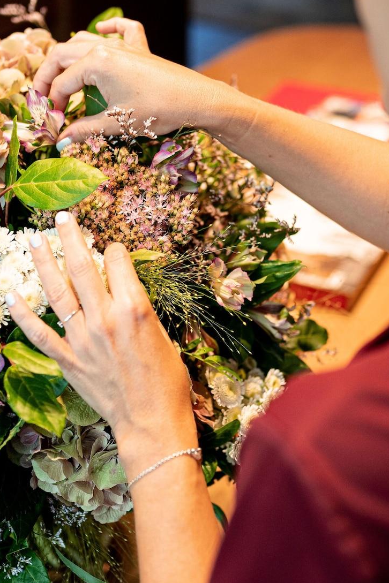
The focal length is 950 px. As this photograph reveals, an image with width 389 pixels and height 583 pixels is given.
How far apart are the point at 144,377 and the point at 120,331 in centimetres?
4

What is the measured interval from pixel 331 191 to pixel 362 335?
14.4 inches

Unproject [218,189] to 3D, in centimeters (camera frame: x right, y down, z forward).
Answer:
(3, -11, 101)

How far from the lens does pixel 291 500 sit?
0.51 m

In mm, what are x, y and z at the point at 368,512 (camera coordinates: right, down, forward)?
(92, 117, 497)

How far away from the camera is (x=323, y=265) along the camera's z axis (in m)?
1.48

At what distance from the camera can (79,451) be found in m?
0.79

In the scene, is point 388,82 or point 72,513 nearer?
point 388,82

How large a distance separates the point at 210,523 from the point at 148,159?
1.33ft

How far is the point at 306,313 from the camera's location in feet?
3.46

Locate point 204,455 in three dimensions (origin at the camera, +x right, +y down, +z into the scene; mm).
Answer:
(10, 153, 880)

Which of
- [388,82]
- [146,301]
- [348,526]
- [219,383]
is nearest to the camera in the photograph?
[348,526]

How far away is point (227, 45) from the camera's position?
484cm

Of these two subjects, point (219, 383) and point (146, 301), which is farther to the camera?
point (219, 383)

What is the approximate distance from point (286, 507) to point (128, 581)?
0.48 meters

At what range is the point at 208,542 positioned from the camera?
680mm

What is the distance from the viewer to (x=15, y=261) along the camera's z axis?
2.57ft

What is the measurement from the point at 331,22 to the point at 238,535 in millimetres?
4929

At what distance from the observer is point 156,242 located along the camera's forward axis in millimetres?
846

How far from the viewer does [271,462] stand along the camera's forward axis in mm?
524

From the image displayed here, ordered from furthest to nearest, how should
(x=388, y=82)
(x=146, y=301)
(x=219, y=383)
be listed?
(x=219, y=383)
(x=146, y=301)
(x=388, y=82)

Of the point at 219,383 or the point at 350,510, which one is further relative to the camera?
the point at 219,383

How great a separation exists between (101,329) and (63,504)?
0.68ft
